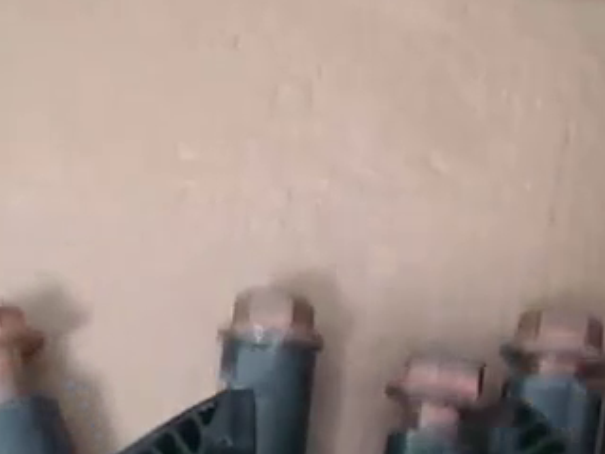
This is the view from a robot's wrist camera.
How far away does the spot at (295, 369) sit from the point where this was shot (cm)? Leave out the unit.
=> 15.8
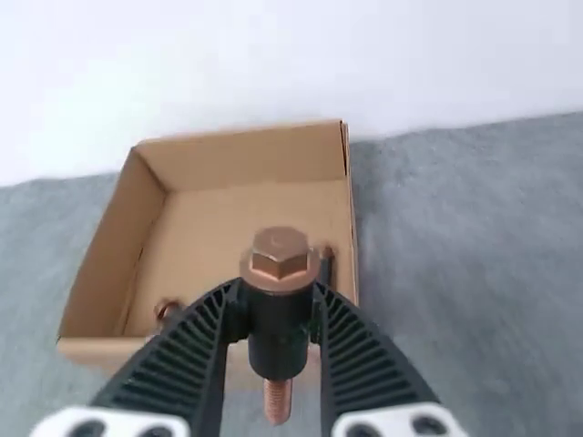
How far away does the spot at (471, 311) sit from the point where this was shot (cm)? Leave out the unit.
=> 29.8
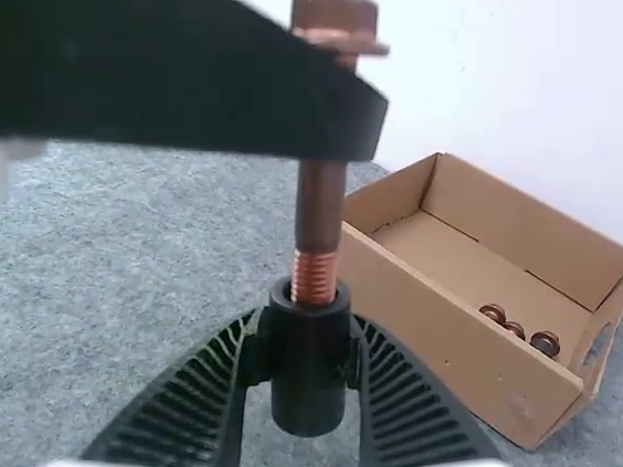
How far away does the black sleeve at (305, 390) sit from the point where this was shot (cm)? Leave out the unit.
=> 12.3
